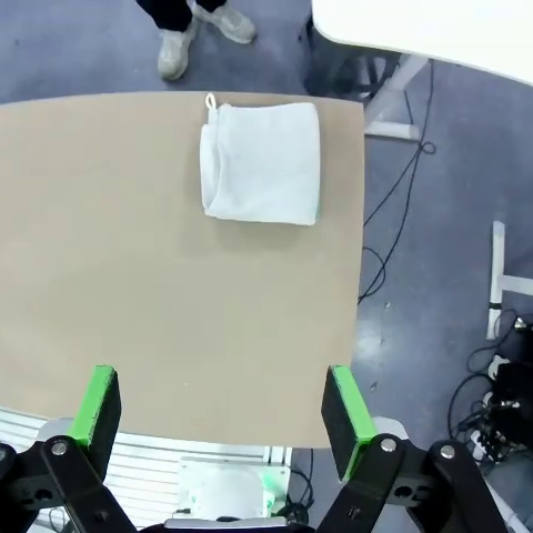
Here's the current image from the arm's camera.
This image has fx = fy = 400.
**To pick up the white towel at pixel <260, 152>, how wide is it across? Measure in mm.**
179

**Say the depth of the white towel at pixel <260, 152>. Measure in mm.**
584

